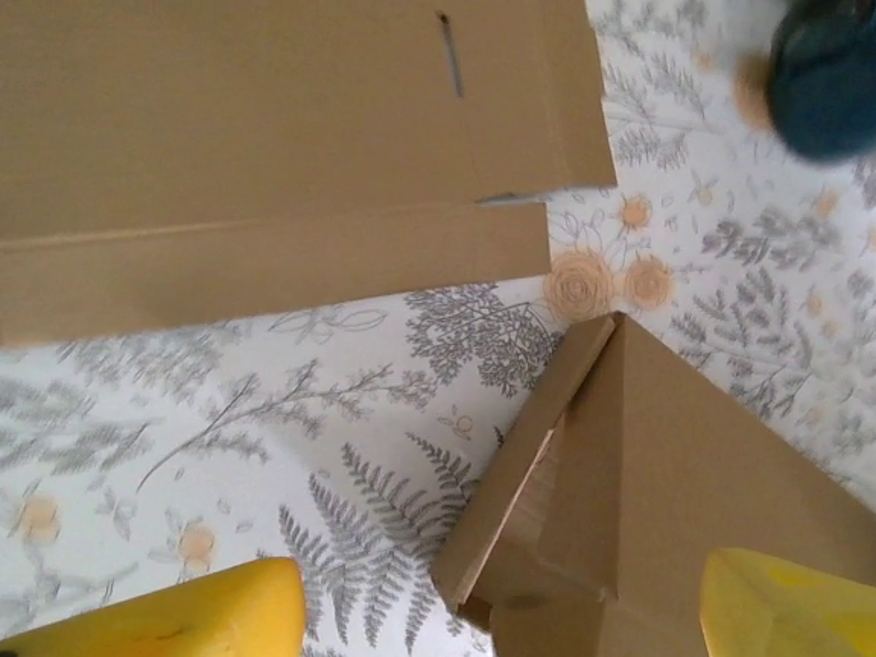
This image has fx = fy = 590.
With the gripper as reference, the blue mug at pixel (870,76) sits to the right.
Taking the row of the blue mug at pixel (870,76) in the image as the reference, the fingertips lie below it.
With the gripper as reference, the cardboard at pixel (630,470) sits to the right.
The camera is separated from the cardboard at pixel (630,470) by 20.9 centimeters.
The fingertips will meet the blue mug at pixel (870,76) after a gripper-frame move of 18.4 centimeters to the right, 7.4 centimeters up and 25.3 centimeters forward.
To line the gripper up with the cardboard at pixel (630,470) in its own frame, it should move 4.7 centimeters to the right and 5.3 centimeters down.
